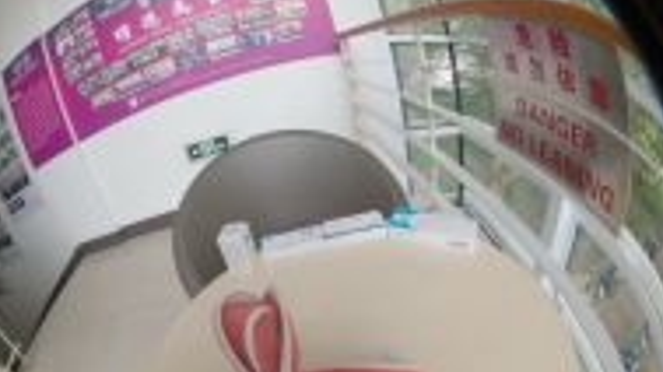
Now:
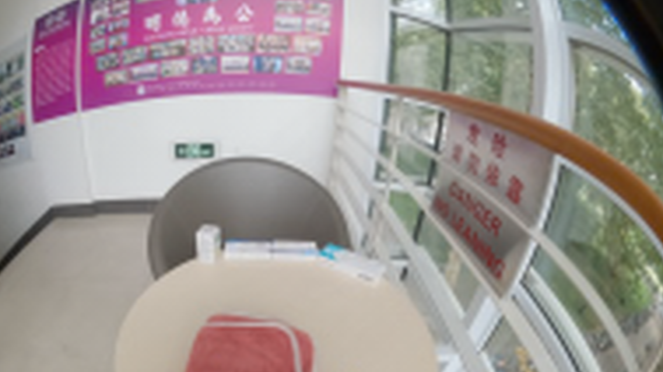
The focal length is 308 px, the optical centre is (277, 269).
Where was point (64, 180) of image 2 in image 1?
[84, 216]
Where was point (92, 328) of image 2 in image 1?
[144, 361]
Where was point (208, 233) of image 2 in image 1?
[233, 234]
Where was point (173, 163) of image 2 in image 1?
[189, 166]
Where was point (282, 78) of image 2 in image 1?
[277, 48]
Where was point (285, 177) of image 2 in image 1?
[313, 144]
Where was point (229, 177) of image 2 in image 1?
[247, 162]
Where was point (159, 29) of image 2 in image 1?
[131, 38]
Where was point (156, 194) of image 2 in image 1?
[181, 203]
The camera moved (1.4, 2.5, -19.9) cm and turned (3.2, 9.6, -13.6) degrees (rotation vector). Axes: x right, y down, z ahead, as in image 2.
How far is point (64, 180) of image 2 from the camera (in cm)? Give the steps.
Match in image 1: (84, 216)
Lens distortion: too large to triangulate
Estimated depth ~ 237.6 cm
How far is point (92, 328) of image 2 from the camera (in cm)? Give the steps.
Match in image 1: (144, 361)
Lens distortion: too large to triangulate
Estimated depth ~ 147.9 cm
